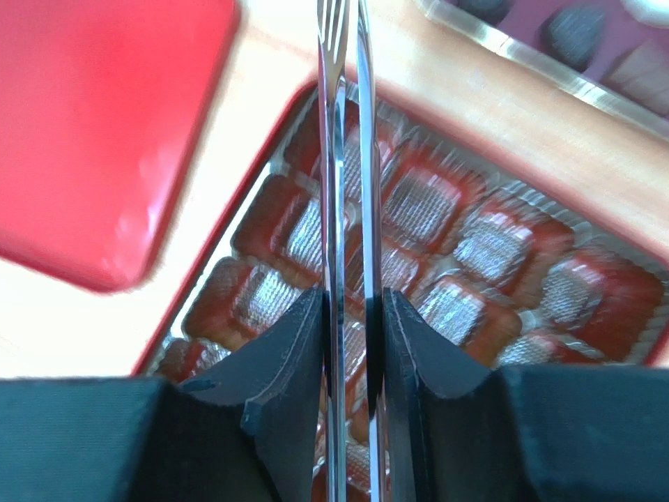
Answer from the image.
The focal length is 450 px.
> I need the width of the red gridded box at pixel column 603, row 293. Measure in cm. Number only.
5.6
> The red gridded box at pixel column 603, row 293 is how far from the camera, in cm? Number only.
23.3
